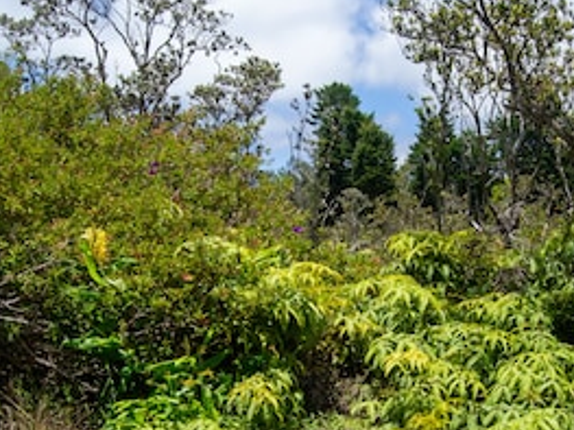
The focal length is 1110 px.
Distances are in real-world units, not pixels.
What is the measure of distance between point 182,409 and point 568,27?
778cm

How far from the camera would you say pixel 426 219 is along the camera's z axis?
1193 inches

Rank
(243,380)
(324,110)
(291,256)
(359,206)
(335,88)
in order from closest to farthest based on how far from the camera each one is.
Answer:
(243,380) → (291,256) → (359,206) → (324,110) → (335,88)

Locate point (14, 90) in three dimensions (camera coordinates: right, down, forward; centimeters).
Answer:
(-309, -140, 1288)

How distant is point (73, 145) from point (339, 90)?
56022 mm

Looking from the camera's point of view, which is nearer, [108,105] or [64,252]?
[64,252]

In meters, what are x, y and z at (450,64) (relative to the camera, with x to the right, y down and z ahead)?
(2.36, -2.16, 16.05)

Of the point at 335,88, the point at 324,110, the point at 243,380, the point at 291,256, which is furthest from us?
the point at 335,88

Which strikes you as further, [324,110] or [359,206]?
[324,110]

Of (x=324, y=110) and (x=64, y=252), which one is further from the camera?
(x=324, y=110)

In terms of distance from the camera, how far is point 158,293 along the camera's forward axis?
8652 millimetres

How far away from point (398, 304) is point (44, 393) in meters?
3.09

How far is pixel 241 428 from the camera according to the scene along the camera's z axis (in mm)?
8007

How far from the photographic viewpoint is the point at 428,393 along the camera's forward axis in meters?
8.35

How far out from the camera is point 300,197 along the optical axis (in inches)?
1125

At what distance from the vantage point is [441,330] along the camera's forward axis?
9244 millimetres

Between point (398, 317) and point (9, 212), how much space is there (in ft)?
11.0

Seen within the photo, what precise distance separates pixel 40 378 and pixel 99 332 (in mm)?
594

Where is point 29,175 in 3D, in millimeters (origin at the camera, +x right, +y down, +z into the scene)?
(-2106, -315, 9257)

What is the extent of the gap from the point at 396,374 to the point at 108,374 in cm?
227

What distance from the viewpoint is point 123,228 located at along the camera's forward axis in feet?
30.1

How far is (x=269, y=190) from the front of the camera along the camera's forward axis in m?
11.8

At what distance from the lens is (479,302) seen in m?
9.82
